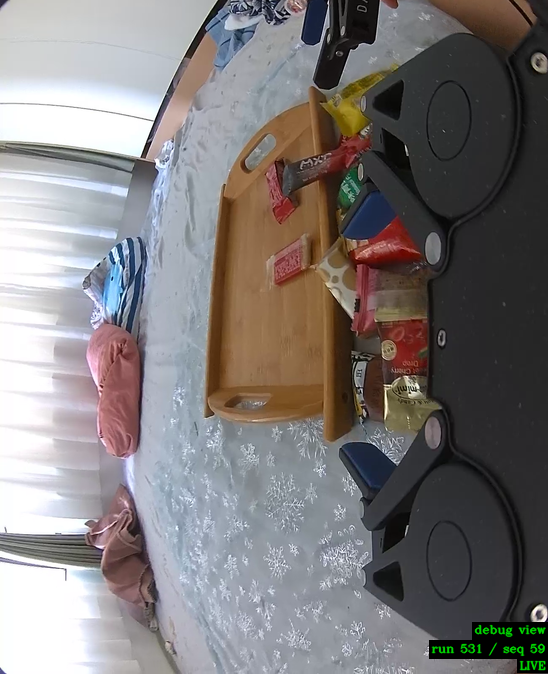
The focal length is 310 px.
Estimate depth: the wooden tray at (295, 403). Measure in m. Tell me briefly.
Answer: 0.248m, roughly.
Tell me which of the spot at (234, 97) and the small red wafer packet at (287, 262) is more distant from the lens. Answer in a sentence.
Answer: The spot at (234, 97) is the farther one.
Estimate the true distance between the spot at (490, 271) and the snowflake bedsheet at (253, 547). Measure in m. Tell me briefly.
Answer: Straight line: 0.375m.
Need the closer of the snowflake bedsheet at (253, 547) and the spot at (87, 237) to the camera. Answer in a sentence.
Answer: The snowflake bedsheet at (253, 547) is nearer the lens.
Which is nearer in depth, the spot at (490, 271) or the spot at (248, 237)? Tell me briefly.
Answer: Looks like the spot at (490, 271).
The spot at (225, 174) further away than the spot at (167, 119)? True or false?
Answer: False
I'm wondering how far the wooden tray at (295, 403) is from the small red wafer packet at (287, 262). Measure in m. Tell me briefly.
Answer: About 0.138m, straight-line.
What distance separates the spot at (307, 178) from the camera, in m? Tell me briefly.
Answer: Roughly 0.248m.
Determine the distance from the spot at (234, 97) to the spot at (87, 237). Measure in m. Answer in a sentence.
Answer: I'd say 1.303m.
